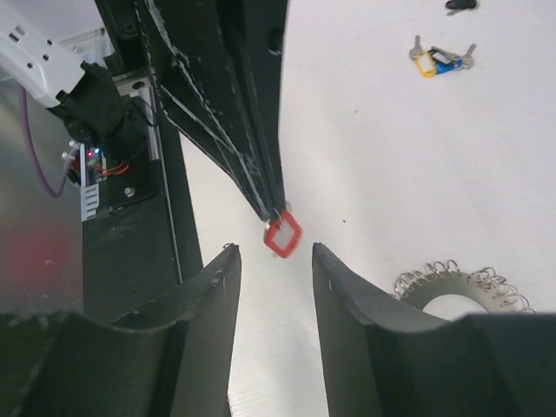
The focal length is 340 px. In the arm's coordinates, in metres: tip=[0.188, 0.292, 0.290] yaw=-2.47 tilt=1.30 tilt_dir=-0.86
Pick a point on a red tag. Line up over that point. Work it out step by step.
Red tag: pixel (282, 236)
Going straight down, the gripper lands at: (305, 322)
Gap right in the image ≈ 0.000 m
Gap up in the image ≈ 0.016 m
Image right, in the arm's axes = (cos(yaw), sin(yaw)) = (cos(-2.47), sin(-2.47)) = (-0.783, -0.622)
Image up, in the arm's axes = (-sin(yaw), cos(yaw)) = (0.622, -0.783)
Move = gap right · image right + gap up · image up = 0.000 · (-0.783, -0.622) + 0.016 · (0.622, -0.783) = (0.010, -0.013) m
Target = tip + move = (0.188, 0.292) + (0.010, -0.013) = (0.198, 0.279) m
Distance to move = √(0.010² + (-0.013)²) = 0.016 m
Lined up before the move (within 0.02 m)? 0.016 < 0.02, so yes
